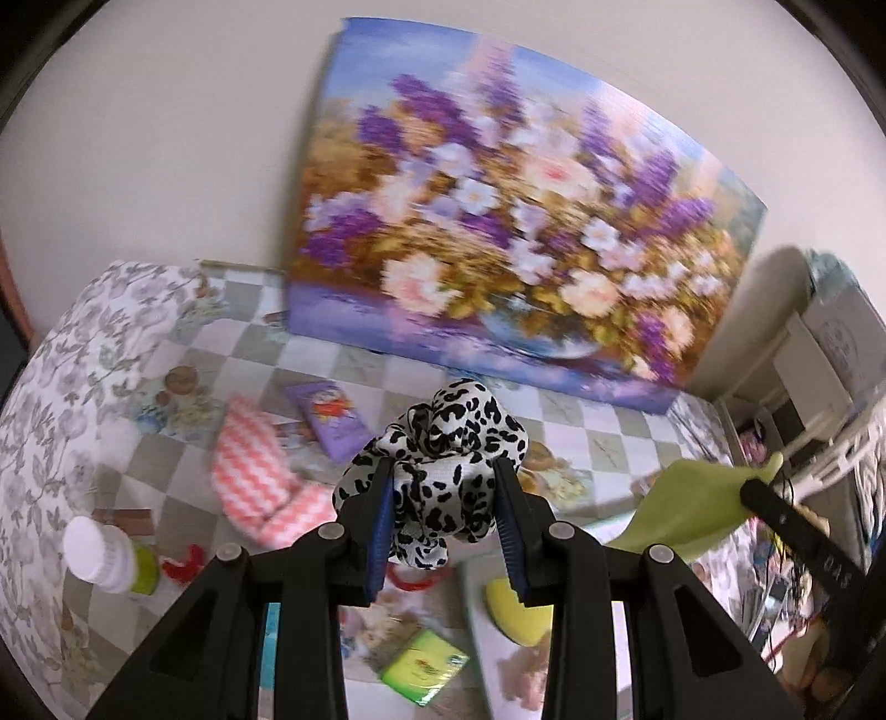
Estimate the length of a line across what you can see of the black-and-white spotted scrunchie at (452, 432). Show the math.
Actual span ~ 5.3 cm
Opposite edges: (386, 428), (486, 536)
Apparent span = sqrt((486 - 386)**2 + (536 - 428)**2) = 147 px
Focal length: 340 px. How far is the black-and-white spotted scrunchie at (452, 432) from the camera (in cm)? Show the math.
Depth = focal length * actual span / apparent span = 340 * 5.3 / 147 = 12.3 cm
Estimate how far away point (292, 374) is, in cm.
36.7
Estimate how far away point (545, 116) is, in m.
0.26
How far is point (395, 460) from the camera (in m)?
0.12
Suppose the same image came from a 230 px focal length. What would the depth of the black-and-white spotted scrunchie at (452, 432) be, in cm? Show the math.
Depth = focal length * actual span / apparent span = 230 * 5.3 / 147 = 8.3 cm
